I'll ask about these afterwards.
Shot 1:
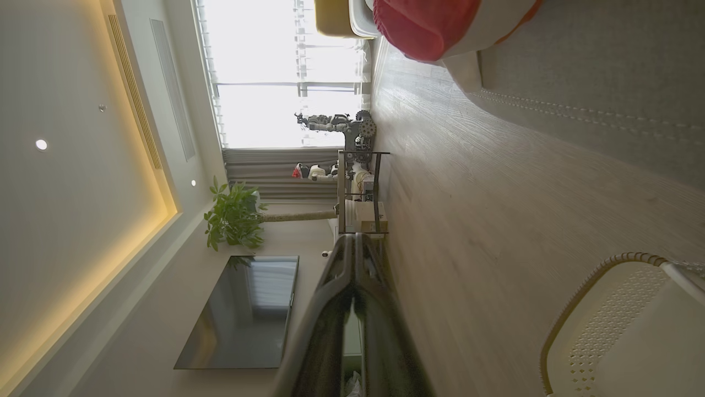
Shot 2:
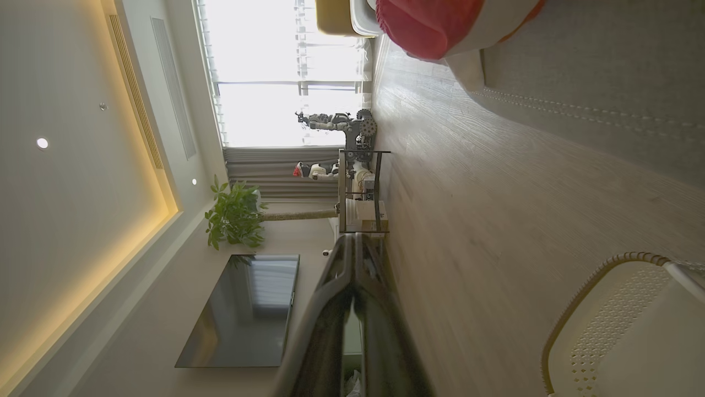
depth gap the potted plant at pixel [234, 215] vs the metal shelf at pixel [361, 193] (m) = 0.85
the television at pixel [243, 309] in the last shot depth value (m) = 2.71
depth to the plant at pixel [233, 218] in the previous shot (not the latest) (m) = 3.98
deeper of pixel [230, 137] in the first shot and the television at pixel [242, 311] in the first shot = pixel [230, 137] in the first shot
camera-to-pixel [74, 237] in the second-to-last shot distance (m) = 2.36
